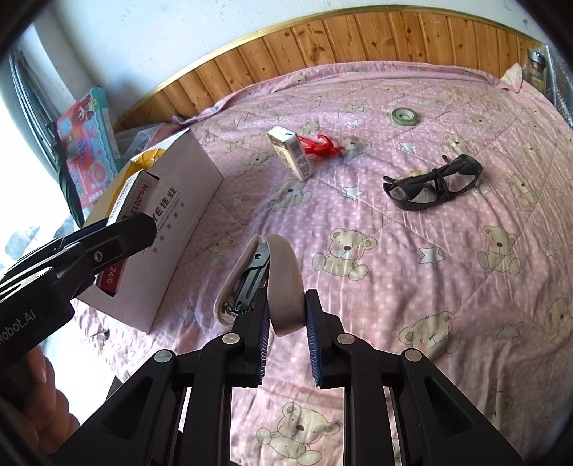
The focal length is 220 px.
Operator: Check which of the stapler at pixel (266,280) and the pink bed at pixel (415,280) is farther from the camera.
Robot: pink bed
Operator: Check which of the spot at (454,207) and the spot at (406,142) is farther from the camera.
Robot: spot at (406,142)
Operator: Check which of the spot at (242,114) and the spot at (243,134) is farther from the camera.
Robot: spot at (242,114)
Operator: Check which of the spot at (359,218) and the spot at (180,158) is farther from the camera.
Robot: spot at (180,158)
Operator: the depth at the spot at (231,228), in millimetres? Number only.
Robot: 313
Operator: How distant is the stapler at pixel (266,280) from the spot at (243,134), in millimetres? Number only.
Robot: 470
